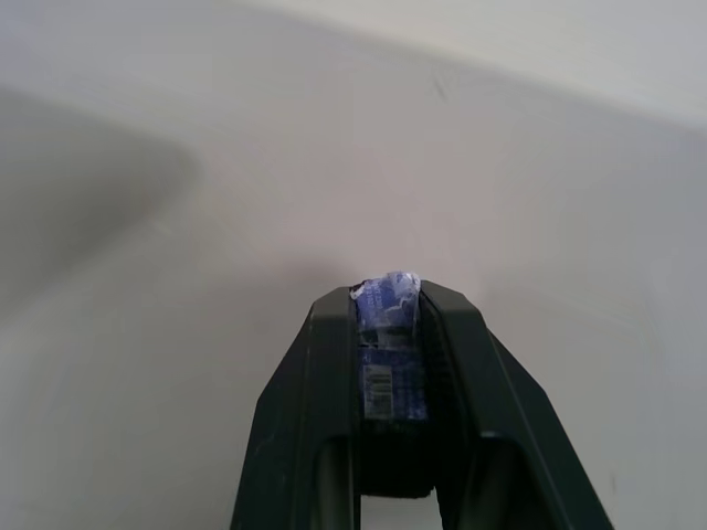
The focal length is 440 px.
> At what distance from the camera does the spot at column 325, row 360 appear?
about 0.064 meters
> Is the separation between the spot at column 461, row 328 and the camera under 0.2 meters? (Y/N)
Y
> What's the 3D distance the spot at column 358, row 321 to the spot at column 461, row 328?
about 0.023 meters
